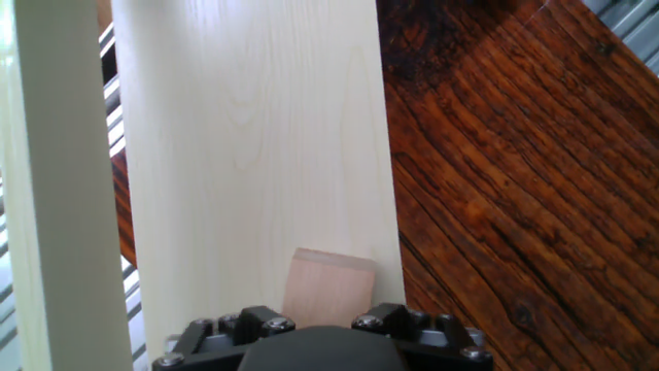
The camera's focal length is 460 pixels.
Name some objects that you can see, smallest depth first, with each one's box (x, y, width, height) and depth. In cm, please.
wooden block: [282, 248, 94, 81]; 26.0 cm
light wooden board: [112, 0, 293, 359]; 30.8 cm

